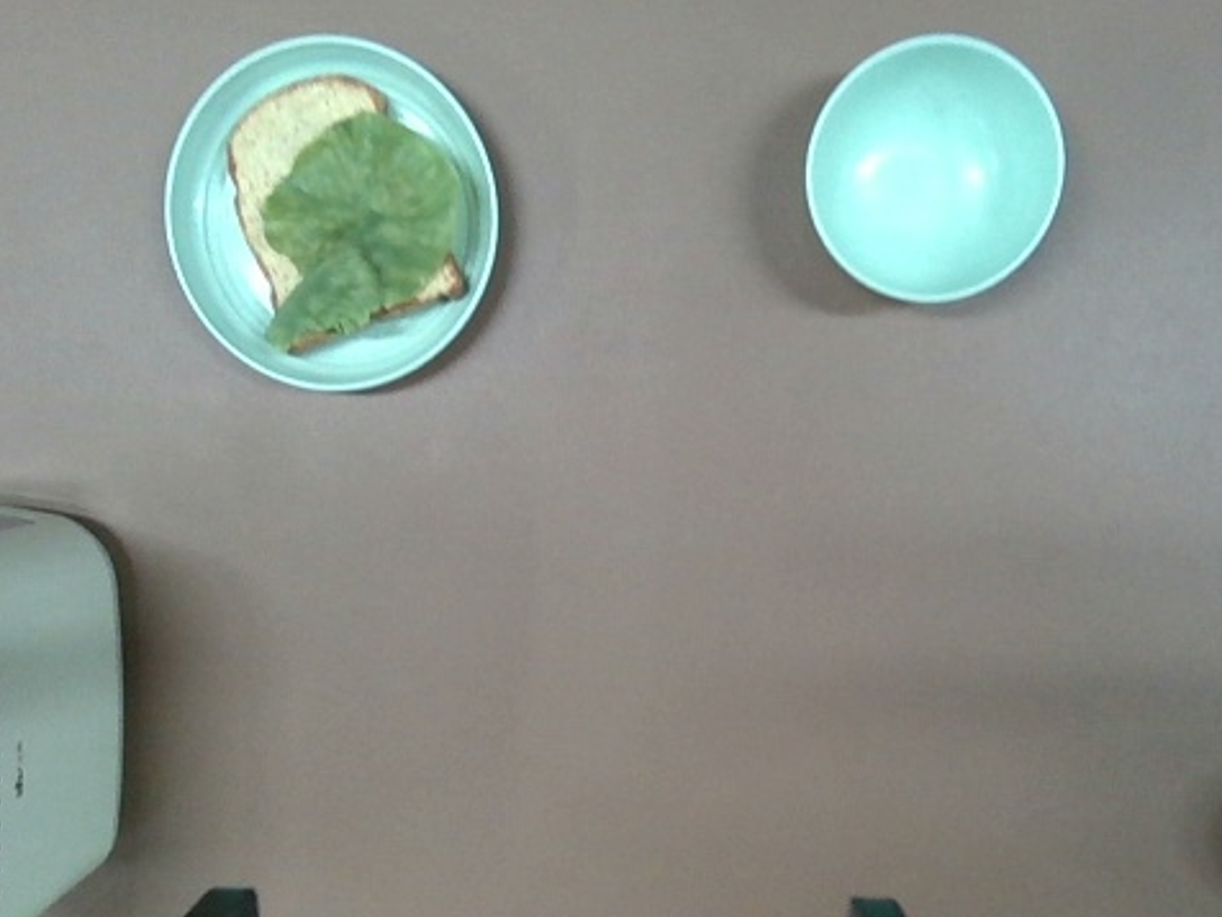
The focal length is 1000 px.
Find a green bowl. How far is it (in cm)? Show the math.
Position in the image: (935, 147)
Edge pixels: (935, 34), (935, 301)
Span in pixels = 301 - 34 = 267 px
Actual span ≈ 13.8 cm
Depth = focal length × actual span / span in pixels = 1000 × 13.8 / 267 = 51.7 cm
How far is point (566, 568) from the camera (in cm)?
62.8
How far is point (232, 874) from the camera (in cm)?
68.2
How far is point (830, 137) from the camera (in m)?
0.542
